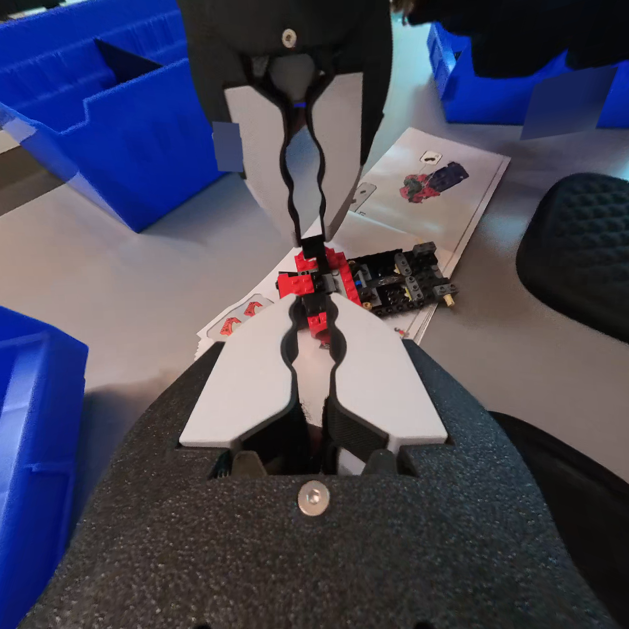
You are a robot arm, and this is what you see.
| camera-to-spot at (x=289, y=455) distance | 0.154 metres. |
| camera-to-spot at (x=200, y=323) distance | 0.202 metres. |
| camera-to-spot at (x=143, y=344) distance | 0.194 metres. |
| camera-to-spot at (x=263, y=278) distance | 0.224 metres. |
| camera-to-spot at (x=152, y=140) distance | 0.216 metres. |
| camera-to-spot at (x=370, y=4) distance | 0.112 metres. |
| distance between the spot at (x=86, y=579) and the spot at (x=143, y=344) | 0.177 metres. |
